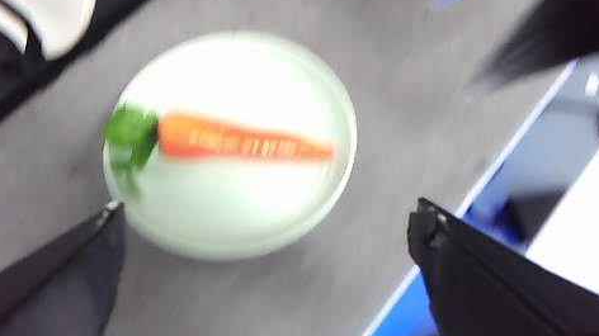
gripper tip distance to the plate located at (216,207) (m): 0.329
Euclidean distance to the carrot located at (188,135) from fingertips (m): 0.331
